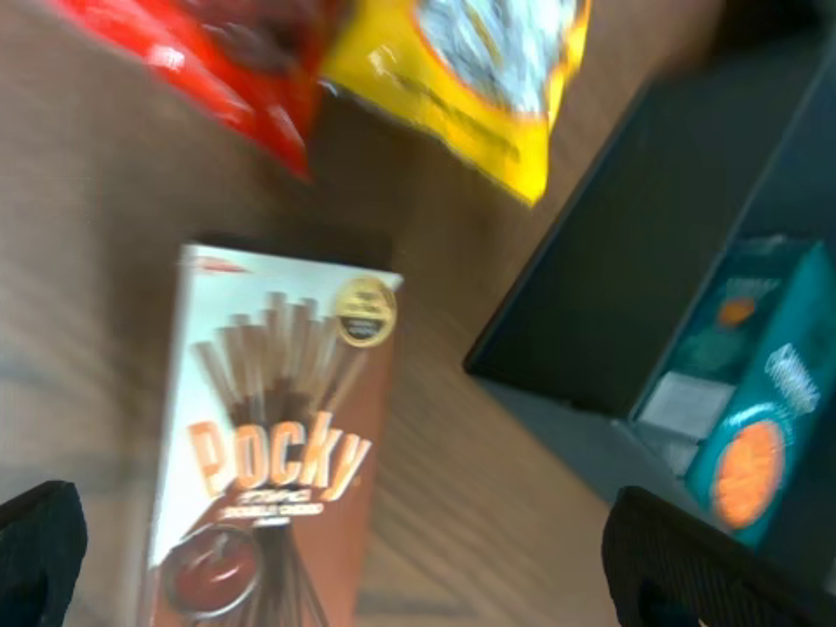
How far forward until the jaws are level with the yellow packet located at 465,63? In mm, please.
156 mm.
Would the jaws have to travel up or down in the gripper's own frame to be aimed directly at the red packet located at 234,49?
Up.
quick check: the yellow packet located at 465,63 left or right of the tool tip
Right.
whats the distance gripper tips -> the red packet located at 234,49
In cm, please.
13.2 cm.
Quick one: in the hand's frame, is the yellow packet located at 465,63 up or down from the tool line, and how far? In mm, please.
Up 64 mm.
